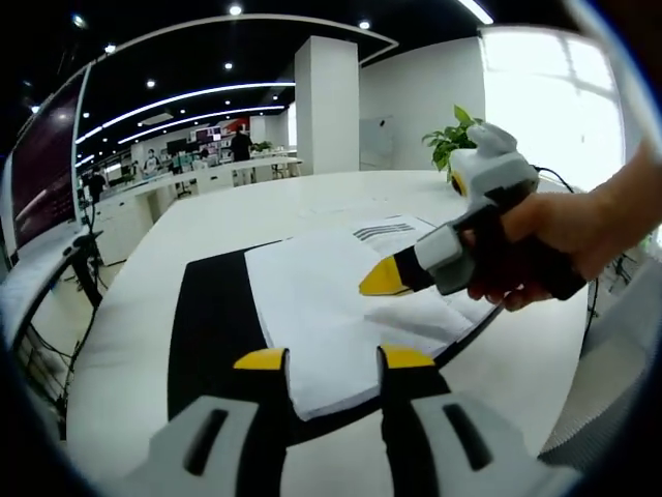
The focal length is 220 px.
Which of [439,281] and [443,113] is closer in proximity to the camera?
[439,281]

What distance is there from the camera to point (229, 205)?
64.1 centimetres

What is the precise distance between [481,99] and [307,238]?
2.722 m

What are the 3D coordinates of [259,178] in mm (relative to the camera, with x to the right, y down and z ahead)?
(-1662, -1554, 4510)

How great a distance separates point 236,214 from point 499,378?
0.623m

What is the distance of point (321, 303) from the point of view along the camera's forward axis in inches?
9.23

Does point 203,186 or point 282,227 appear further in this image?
point 203,186

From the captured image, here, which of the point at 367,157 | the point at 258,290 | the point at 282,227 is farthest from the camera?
the point at 367,157

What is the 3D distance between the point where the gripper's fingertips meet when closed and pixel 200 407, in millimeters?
83

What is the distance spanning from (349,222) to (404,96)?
127.52 inches

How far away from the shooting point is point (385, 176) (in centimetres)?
103.6

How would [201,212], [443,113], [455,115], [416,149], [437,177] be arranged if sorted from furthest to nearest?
[416,149] > [443,113] > [437,177] > [455,115] > [201,212]

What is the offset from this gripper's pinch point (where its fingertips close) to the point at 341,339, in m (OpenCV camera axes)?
(0.004, 0.026, 0.074)

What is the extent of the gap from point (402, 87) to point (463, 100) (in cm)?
112.1

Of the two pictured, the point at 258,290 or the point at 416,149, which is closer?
the point at 258,290

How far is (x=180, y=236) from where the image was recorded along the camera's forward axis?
0.435 meters

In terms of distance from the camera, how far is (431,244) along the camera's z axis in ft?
0.467

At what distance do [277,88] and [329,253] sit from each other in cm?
636.2

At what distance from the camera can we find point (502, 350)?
0.505ft

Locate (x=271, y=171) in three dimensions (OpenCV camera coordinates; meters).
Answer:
(-1.402, -1.739, 4.593)

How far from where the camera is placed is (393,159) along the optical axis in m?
3.140

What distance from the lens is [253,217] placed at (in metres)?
0.515

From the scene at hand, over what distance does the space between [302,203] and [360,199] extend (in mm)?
170

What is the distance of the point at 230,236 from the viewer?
1.369 ft

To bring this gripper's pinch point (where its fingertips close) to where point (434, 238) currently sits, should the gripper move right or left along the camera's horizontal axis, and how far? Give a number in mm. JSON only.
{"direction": "right", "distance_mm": 68}

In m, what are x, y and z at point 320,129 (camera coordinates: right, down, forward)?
(-0.171, -1.531, 2.531)

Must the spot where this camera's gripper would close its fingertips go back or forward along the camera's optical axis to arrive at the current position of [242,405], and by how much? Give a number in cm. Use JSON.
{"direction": "back", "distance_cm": 6.3}
